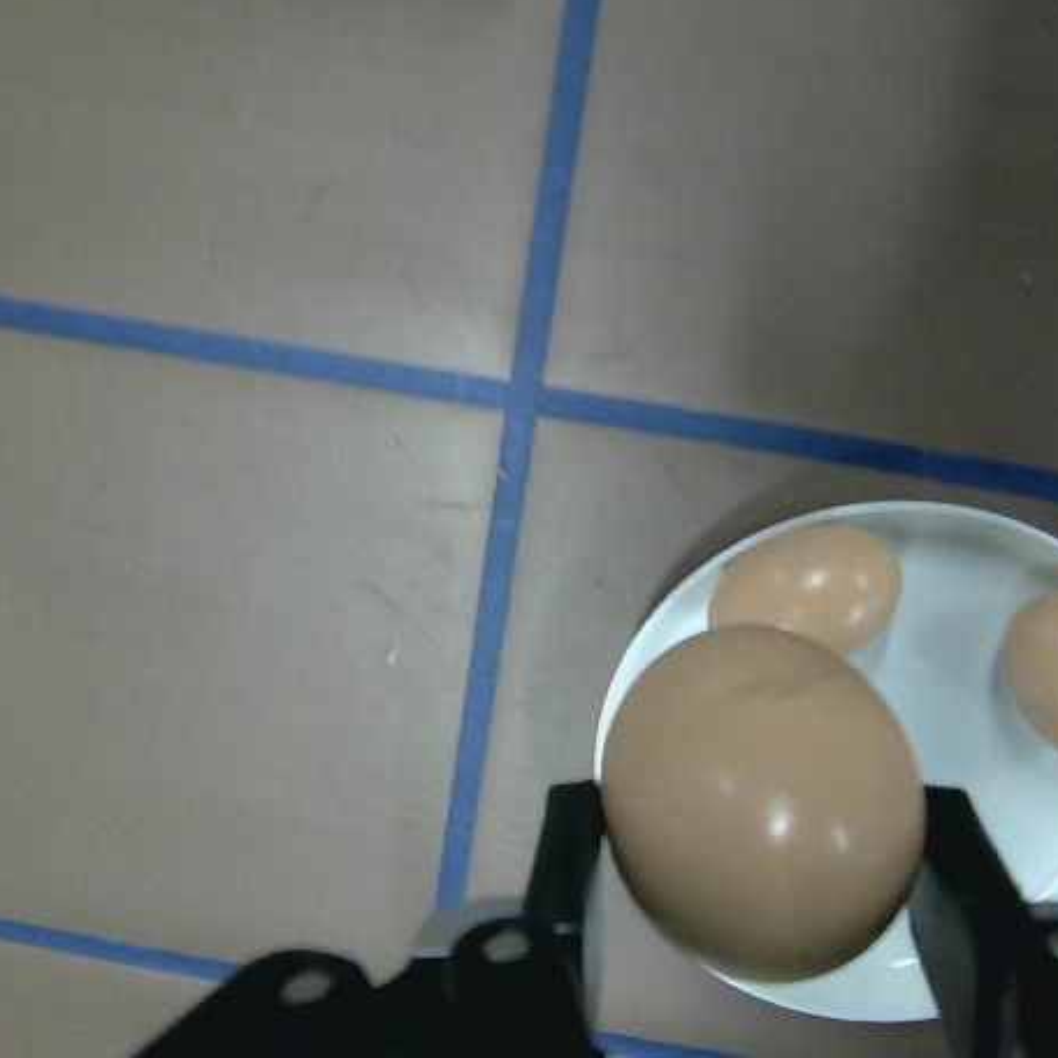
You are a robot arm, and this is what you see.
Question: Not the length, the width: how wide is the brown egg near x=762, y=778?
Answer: 4.0 cm

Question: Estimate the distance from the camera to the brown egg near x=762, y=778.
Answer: 12.8 cm

